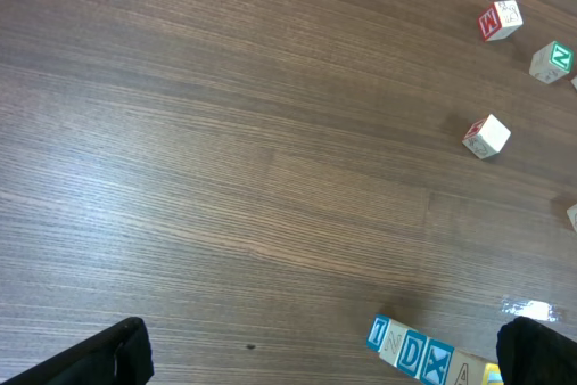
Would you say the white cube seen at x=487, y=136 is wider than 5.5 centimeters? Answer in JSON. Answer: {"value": false}
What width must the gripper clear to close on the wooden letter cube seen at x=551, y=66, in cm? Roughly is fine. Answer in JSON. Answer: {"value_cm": 4}
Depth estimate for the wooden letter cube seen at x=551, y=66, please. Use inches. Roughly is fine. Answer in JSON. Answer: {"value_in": 16}
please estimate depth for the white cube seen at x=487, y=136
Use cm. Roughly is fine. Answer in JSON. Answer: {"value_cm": 37}
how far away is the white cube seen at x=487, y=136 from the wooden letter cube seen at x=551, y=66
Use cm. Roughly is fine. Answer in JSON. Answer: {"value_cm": 13}
